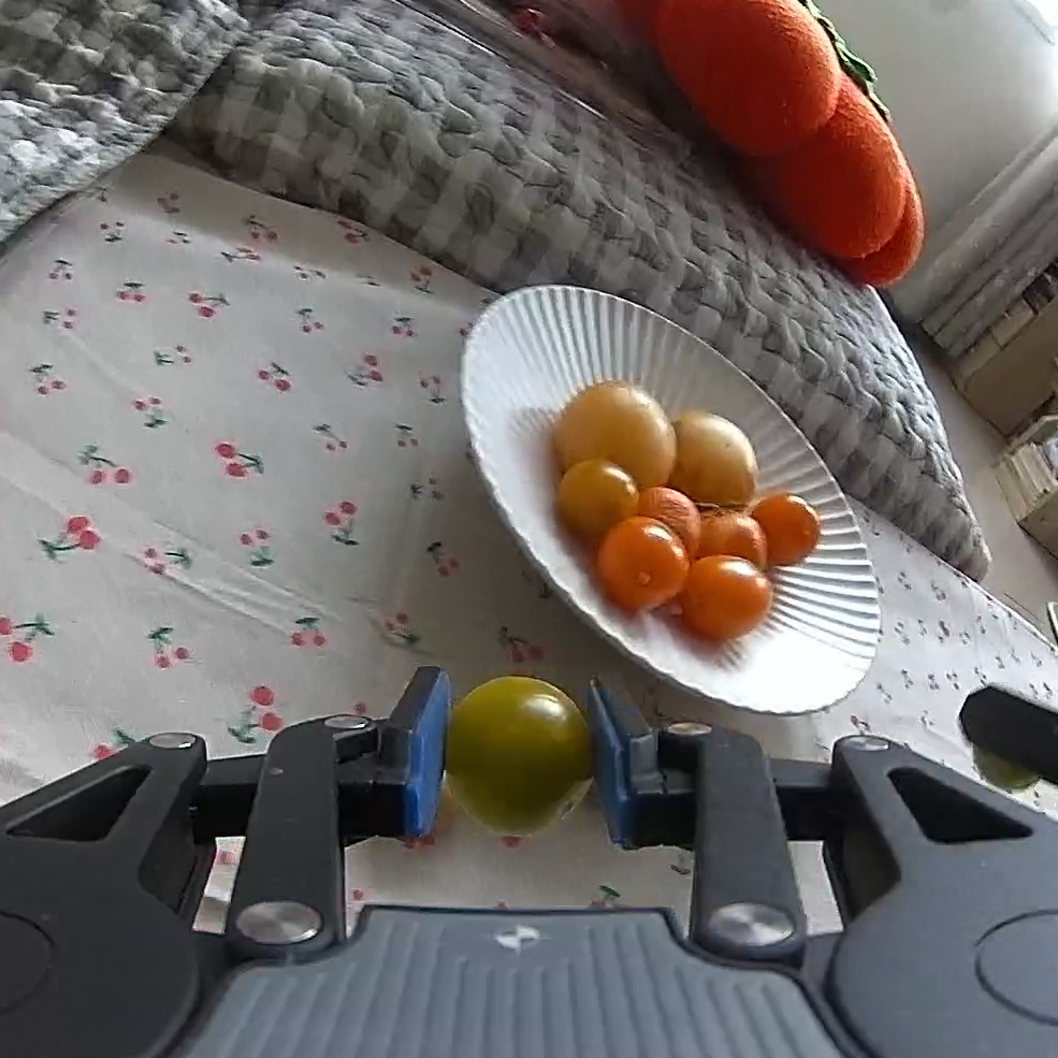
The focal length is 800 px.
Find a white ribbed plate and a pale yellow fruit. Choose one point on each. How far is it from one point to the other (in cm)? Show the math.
White ribbed plate: pixel (549, 341), depth ≈ 33.8 cm
Pale yellow fruit: pixel (614, 423), depth ≈ 30.5 cm
Gap in the image plane ≈ 4.6 cm
Depth gap = 33.8 - 30.5 = 3.3 cm
Total distance = √(gap in the image plane² + depth gap²) = √(4.6² + 3.3²) = 5.7 cm
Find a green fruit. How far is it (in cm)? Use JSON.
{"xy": [519, 757], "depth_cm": 13.2}
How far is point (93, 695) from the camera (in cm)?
18.9
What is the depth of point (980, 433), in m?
2.05
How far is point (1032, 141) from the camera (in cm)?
188.2
